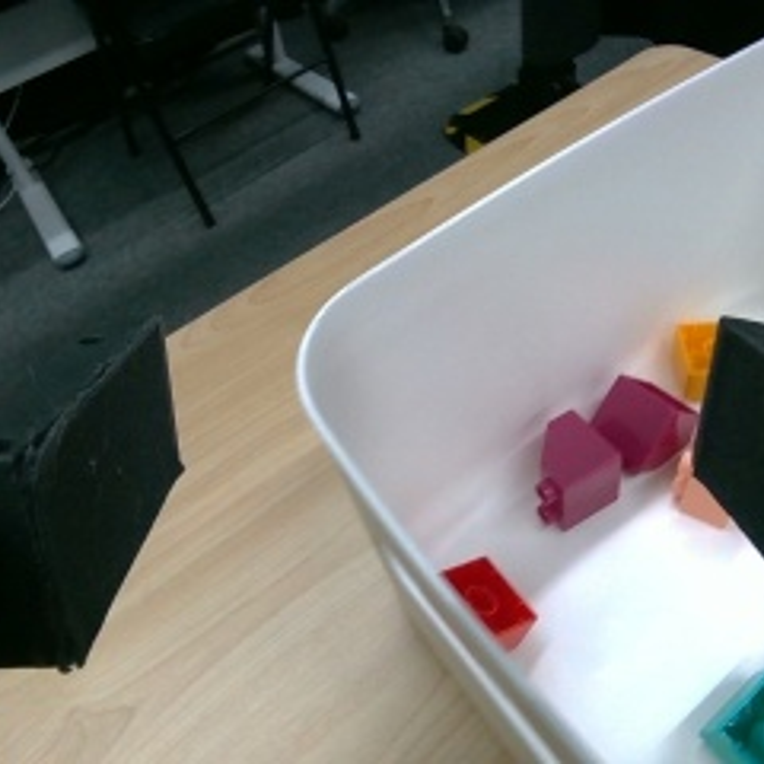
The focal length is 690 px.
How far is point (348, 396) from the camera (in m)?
0.206
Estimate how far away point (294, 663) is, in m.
0.280
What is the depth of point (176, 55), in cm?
208.1
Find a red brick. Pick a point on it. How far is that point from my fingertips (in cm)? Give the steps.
Where the fingertips would meet: at (424, 352), depth ~ 10.8 cm
Red brick: at (491, 603), depth ~ 26.1 cm
Ahead = object depth - fingertip depth = 26.1 - 10.8 = 15.3 cm
Right of the fingertips ~ 3.2 cm
Down from the fingertips ~ 8.8 cm
Distance = sqrt(ahead**2 + right**2 + down**2) = sqrt(15.3**2 + 3.2**2 + 8.8**2) = 17.9 cm
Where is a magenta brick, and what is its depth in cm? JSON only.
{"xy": [580, 469], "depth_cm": 27.3}
